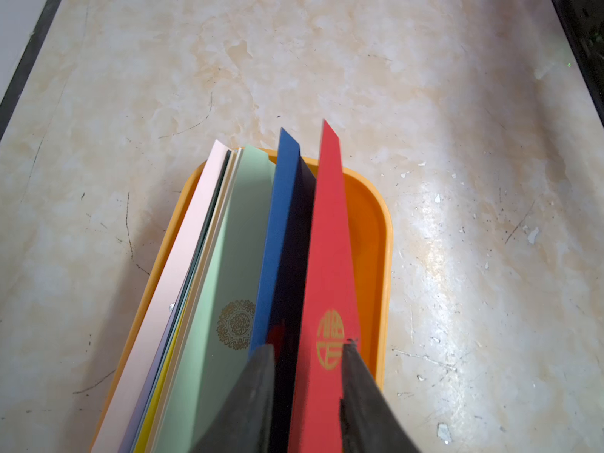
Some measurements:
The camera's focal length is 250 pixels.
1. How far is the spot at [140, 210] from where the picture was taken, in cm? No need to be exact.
25 cm
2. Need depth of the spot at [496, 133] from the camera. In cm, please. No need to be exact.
31 cm
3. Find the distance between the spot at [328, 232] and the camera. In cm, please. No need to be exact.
12 cm
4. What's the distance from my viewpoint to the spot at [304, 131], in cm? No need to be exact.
29 cm
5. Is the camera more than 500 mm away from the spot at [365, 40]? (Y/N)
N
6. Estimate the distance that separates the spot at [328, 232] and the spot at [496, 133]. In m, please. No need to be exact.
0.31 m
